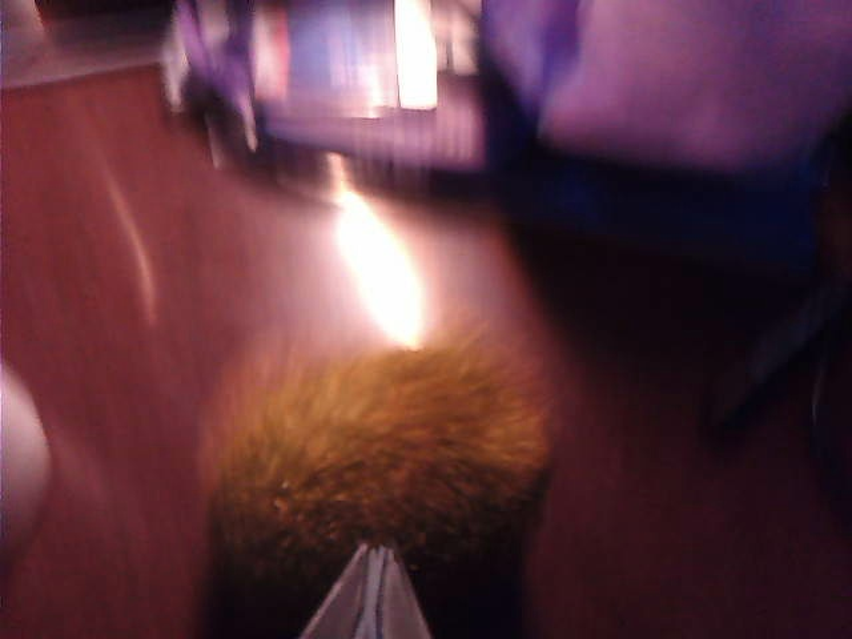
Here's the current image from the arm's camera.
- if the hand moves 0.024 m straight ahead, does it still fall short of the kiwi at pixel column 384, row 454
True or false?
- true
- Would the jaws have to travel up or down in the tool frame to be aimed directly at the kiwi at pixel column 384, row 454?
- down
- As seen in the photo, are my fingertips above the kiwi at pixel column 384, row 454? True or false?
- false
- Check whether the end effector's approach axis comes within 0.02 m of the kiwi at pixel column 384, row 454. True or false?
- false
